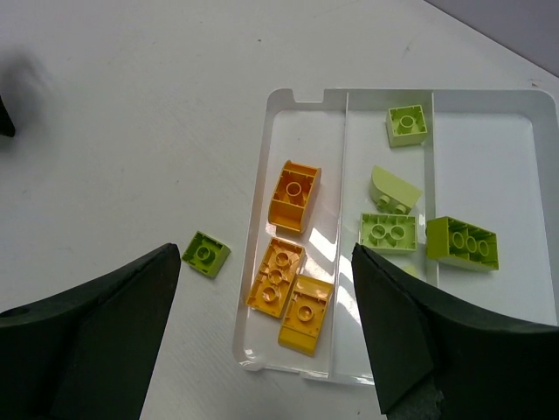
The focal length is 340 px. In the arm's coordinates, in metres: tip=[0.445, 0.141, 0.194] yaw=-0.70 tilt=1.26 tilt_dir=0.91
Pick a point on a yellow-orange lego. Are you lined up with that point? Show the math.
Yellow-orange lego: pixel (272, 284)
Where the gripper would land if lowered straight down: (295, 300)
Gap right in the picture ≈ -0.019 m
Gap up in the picture ≈ 0.013 m
Picture right, in the arm's axes = (cos(yaw), sin(yaw)) = (cos(-0.70), sin(-0.70)) = (0.765, -0.644)
Picture up, in the arm's axes = (-sin(yaw), cos(yaw)) = (0.644, 0.765)
Move = gap right · picture right + gap up · picture up = -0.019 · (0.765, -0.644) + 0.013 · (0.644, 0.765) = (-0.006, 0.022) m
New position = tip + move = (0.445, 0.141) + (-0.006, 0.022) = (0.439, 0.163) m
Distance to move = √((-0.006)² + 0.022²) = 0.023 m
Lined up (within 0.02 m)? 0.023 ≥ 0.02, so no
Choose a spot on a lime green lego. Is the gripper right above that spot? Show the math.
Lime green lego: pixel (458, 244)
Where the gripper would land if lowered straight down: (295, 300)
Gap right in the picture ≈ 0.134 m
Gap up in the picture ≈ 0.038 m
Picture right, in the arm's axes = (cos(yaw), sin(yaw)) = (cos(-0.70), sin(-0.70)) = (0.765, -0.644)
Picture up, in the arm's axes = (-sin(yaw), cos(yaw)) = (0.644, 0.765)
Move = gap right · picture right + gap up · picture up = 0.134 · (0.765, -0.644) + 0.038 · (0.644, 0.765) = (0.127, -0.057) m
New position = tip + move = (0.445, 0.141) + (0.127, -0.057) = (0.572, 0.084) m
Distance to move = √(0.127² + (-0.057)²) = 0.139 m
Lined up (within 0.02 m)? 0.139 ≥ 0.02, so no
